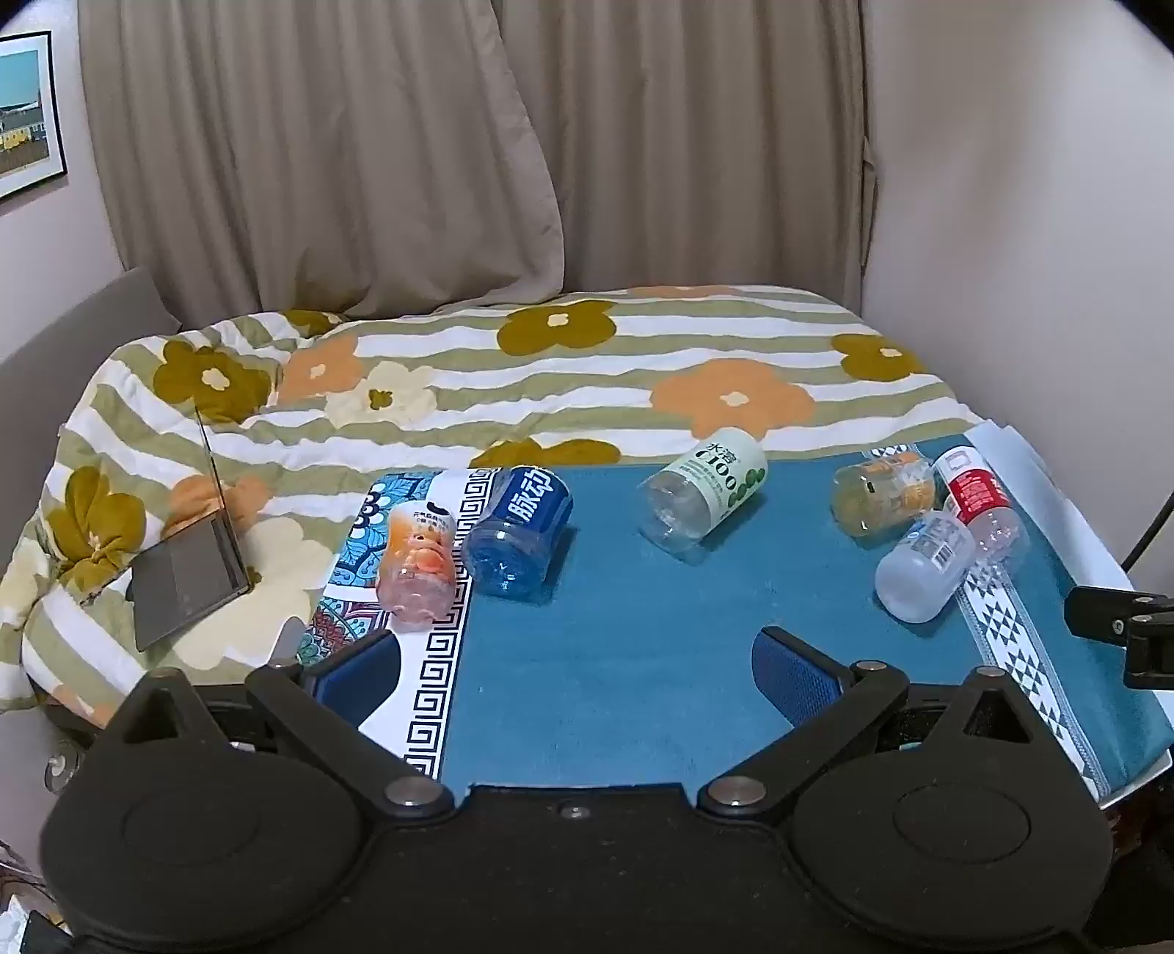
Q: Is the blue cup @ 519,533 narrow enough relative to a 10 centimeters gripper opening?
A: yes
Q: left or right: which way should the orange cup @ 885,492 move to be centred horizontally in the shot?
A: left
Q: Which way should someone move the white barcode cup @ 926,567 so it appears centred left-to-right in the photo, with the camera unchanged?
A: left
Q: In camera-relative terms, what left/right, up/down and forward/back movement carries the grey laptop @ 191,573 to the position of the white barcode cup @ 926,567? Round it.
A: right by 86 centimeters, then up by 6 centimeters, then back by 39 centimeters
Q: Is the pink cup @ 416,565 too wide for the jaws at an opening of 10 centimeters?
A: no
